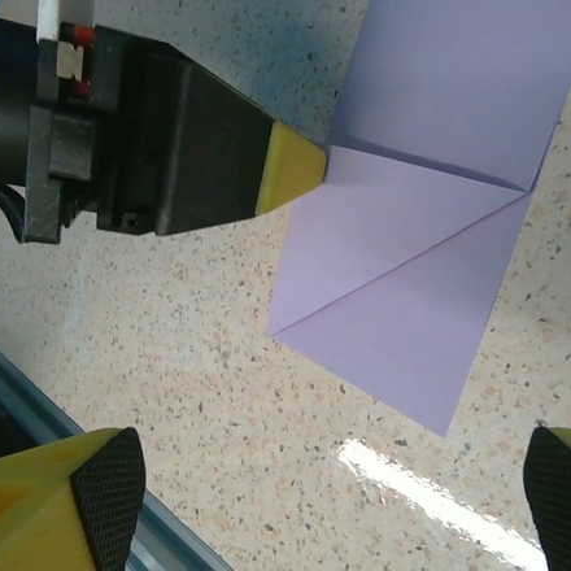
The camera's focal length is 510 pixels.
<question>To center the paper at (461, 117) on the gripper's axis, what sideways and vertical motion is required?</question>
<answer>You'd move 5.1 cm to the right and 3.6 cm up.</answer>
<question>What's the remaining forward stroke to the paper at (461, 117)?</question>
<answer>Estimated 13.5 cm.</answer>
